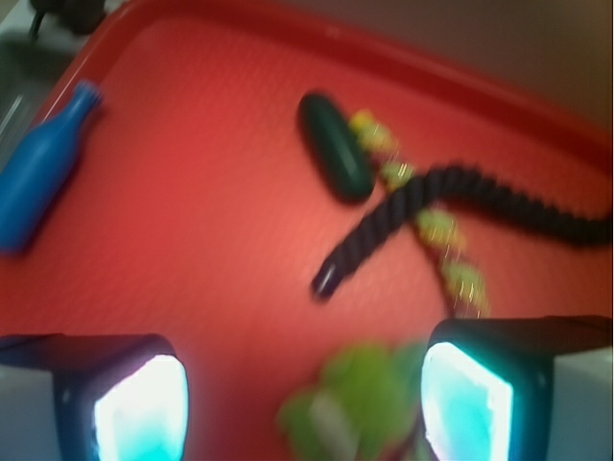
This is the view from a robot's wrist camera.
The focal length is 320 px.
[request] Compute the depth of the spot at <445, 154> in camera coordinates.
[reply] 7.6 inches
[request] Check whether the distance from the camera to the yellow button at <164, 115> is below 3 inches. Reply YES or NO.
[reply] No yellow button in this image
